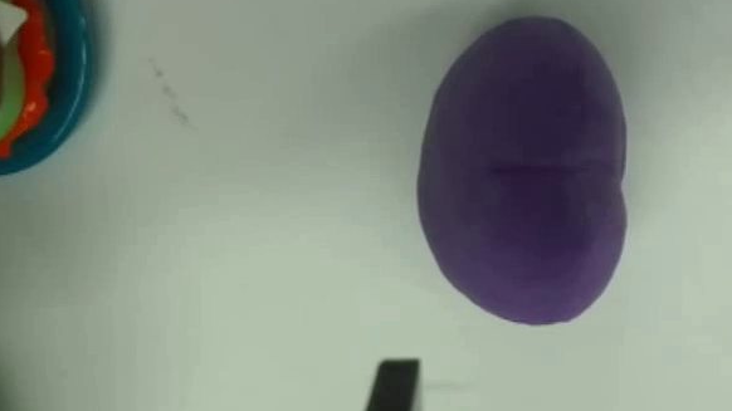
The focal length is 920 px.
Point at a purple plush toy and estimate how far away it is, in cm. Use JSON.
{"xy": [522, 166], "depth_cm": 24.0}
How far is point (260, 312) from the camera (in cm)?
33.7
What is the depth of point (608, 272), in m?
0.26
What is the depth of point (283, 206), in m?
0.32
